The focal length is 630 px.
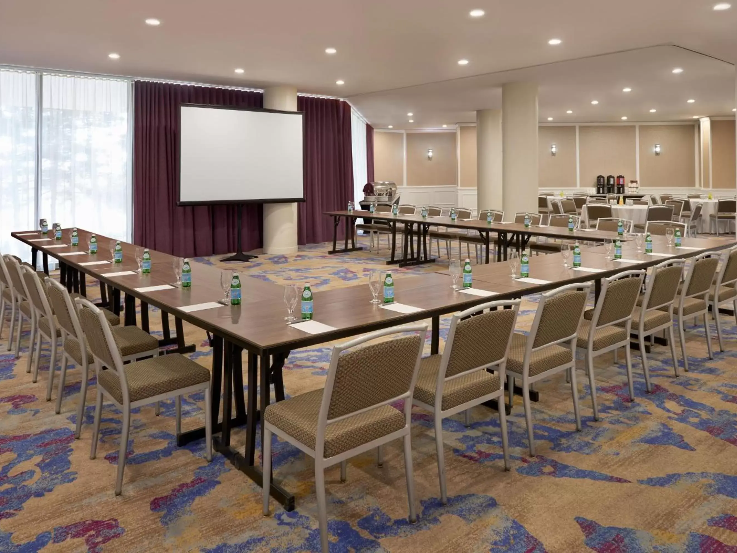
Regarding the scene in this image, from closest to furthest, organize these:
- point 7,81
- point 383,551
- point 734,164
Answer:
1. point 383,551
2. point 7,81
3. point 734,164

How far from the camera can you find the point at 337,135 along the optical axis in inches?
511

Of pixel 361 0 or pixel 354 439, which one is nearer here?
pixel 354 439

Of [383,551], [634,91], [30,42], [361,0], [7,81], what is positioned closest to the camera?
[383,551]

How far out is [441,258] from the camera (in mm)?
10580

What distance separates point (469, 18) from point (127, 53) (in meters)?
4.42

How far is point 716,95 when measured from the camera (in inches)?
490

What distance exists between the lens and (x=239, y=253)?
10489mm

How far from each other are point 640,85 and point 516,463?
32.2 feet

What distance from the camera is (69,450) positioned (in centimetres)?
326

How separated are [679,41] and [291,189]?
6418 mm

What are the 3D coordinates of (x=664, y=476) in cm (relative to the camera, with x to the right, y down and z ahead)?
(136, 92, 291)

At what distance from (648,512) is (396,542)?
3.49 ft

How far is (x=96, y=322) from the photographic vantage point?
2770 millimetres

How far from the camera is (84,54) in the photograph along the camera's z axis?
8057 mm

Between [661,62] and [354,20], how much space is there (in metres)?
4.85

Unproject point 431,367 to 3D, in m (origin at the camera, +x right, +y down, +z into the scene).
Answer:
(0.31, 0.45, 3.10)

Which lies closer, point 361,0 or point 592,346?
point 592,346

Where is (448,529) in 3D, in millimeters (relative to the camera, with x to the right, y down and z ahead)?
(313, 992, 2479)

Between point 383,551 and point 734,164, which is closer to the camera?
point 383,551

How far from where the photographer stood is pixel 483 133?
14012 millimetres

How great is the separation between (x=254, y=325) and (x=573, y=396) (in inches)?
70.0

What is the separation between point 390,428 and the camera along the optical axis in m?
2.51
